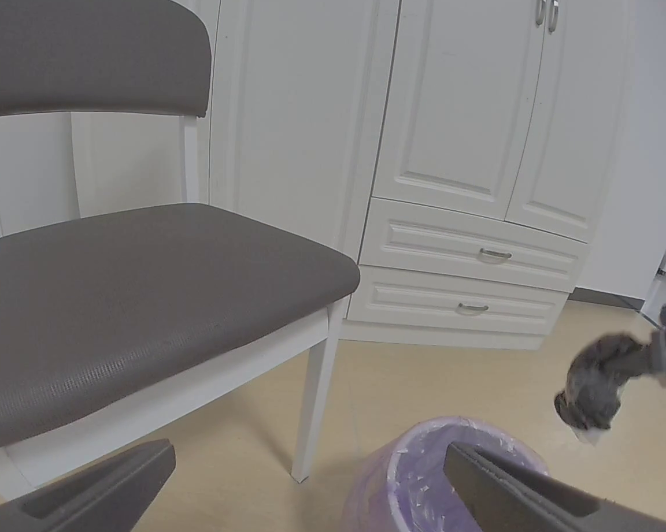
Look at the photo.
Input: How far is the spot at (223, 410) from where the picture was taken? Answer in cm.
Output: Around 59.4 centimeters.
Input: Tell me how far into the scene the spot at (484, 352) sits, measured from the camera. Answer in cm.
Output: Around 97.3 centimeters.
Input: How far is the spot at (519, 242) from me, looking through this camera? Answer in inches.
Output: Around 32.5 inches.
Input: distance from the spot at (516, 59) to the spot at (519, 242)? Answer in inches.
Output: Around 19.9 inches.
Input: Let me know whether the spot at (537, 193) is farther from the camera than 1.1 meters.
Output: No.
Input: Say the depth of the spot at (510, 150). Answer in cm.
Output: Around 72.5 centimeters.
